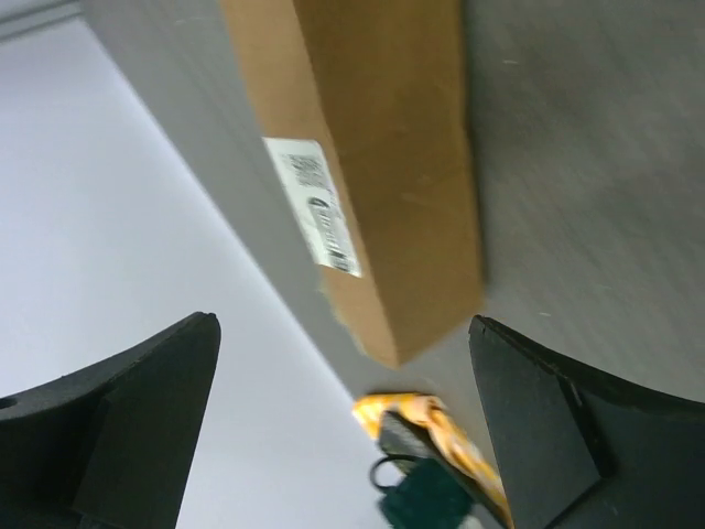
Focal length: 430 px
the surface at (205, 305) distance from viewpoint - 712mm
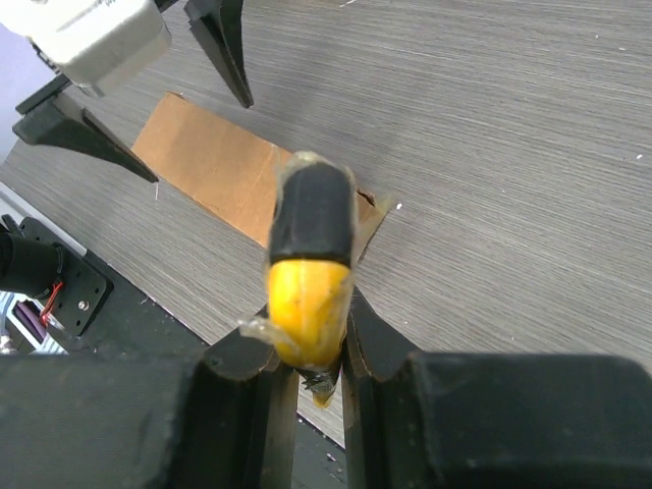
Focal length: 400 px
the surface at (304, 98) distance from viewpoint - 406mm
